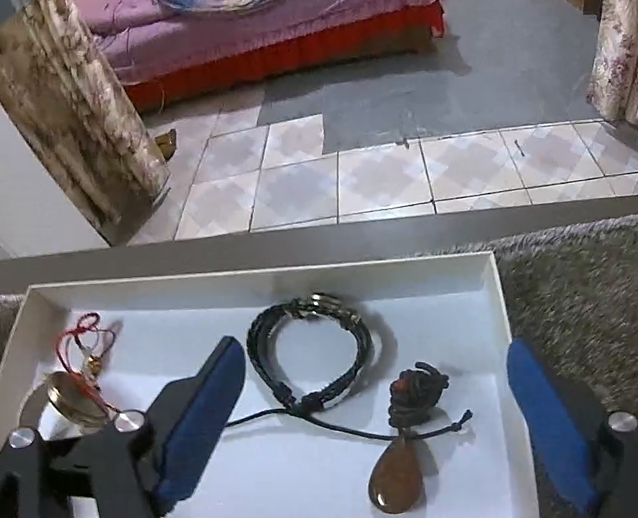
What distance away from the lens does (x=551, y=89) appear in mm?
1466

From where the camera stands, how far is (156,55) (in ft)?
6.07

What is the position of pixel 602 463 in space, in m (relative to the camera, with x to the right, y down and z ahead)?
(0.054, 0.042, 0.060)

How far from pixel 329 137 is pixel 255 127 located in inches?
15.31

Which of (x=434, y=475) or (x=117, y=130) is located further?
(x=117, y=130)

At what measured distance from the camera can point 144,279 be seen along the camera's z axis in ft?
0.80

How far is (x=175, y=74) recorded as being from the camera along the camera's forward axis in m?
1.95

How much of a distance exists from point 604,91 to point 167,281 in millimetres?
1566

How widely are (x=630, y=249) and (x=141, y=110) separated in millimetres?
2453

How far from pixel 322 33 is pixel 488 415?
1.94 m

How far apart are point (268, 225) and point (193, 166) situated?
1.914ft

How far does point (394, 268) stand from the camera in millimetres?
209

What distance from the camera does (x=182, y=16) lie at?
1.72 meters

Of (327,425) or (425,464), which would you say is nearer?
(425,464)

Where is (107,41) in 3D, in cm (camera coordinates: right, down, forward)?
(-126.7, -120.1, 191.1)

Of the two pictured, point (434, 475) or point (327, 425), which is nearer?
point (434, 475)

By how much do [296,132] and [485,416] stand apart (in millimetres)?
1611

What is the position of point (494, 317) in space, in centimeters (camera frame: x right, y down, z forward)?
(8.8, 3.1, 19.5)

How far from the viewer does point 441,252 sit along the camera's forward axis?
0.24 m

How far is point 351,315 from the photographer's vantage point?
0.21 metres

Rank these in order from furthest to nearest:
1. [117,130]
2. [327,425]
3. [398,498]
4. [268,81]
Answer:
1. [268,81]
2. [117,130]
3. [327,425]
4. [398,498]

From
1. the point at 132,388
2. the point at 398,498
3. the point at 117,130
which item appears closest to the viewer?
the point at 398,498

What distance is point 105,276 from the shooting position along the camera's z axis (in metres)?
0.31
